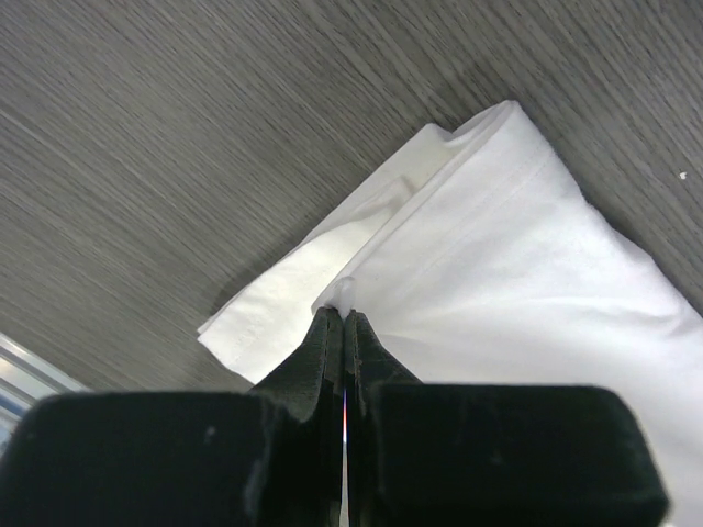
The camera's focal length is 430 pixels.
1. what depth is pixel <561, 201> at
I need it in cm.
16.1 centimeters
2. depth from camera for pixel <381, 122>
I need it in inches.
6.6 inches
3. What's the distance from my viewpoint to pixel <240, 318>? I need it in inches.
8.2 inches
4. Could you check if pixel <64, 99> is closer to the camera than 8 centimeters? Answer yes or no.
No
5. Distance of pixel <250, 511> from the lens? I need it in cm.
2.9 centimeters
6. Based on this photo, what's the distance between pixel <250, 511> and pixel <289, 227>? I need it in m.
0.173 meters
